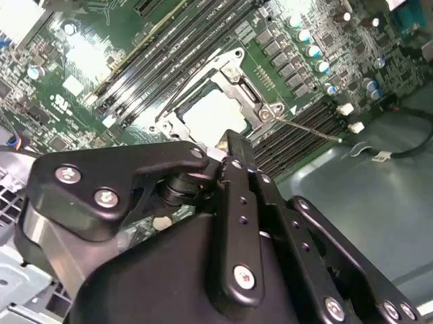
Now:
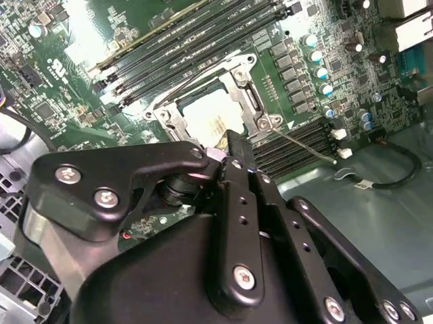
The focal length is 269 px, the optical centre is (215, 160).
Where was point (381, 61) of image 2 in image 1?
[375, 24]
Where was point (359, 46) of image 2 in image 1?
[347, 14]
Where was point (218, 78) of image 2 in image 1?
[210, 79]
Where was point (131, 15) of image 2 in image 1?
[115, 37]
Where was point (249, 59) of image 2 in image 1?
[236, 53]
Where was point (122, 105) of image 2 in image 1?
[124, 125]
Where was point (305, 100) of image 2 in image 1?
[303, 82]
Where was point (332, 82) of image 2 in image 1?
[327, 57]
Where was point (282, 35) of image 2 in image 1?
[265, 22]
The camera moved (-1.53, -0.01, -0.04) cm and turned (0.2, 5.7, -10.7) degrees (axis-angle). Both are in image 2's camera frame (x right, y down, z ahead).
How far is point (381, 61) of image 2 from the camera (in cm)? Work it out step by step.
In image 1: (375, 24)
Lens distortion: small
With the camera's turn undone = (375, 24) rotated by (-0.2, -5.7, 10.7) degrees = (361, 60)
Parallax in x = 361 − 381 = -20 px
Pixels from centre = 361 − 215 = 146 px
Depth = (focal length × move right − pixels from centre × move ahead) ÷ parallax = (269 × (-1.53) − 146 × (-0.04)) ÷ (-20) = (-411.57 − (-5.84)) ÷ (-20) = -405.73 ÷ (-20) = 20.3 cm
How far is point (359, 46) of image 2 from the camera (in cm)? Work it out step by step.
In image 1: (347, 14)
Lens distortion: small
With the camera's turn undone = (347, 14) rotated by (-0.2, -5.7, 10.7) degrees = (338, 45)
Parallax in x = 338 − 359 = -21 px
Pixels from centre = 338 − 215 = 123 px
Depth = (focal length × move right − pixels from centre × move ahead) ÷ parallax = (269 × (-1.53) − 123 × (-0.04)) ÷ (-21) = (-411.57 − (-4.92)) ÷ (-21) = -406.65 ÷ (-21) = 19.4 cm
